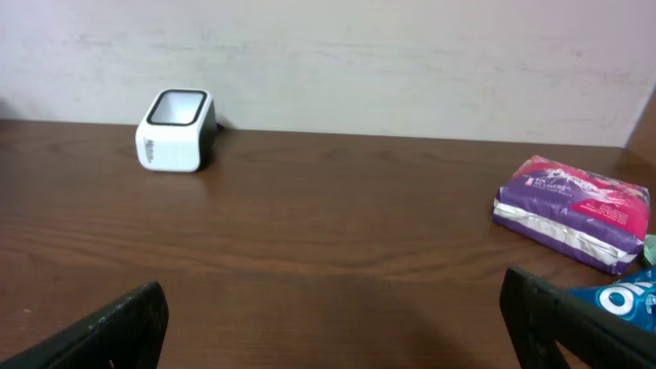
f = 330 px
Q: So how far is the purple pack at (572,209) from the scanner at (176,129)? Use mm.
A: Approximately 474 mm.
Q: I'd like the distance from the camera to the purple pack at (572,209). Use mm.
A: Approximately 339 mm.
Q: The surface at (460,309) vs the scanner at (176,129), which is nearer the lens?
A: The surface at (460,309).
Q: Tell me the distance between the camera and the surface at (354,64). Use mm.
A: Approximately 533 mm.
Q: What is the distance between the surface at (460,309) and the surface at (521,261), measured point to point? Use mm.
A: Approximately 106 mm.
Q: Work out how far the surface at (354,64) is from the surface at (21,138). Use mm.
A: Approximately 564 mm.
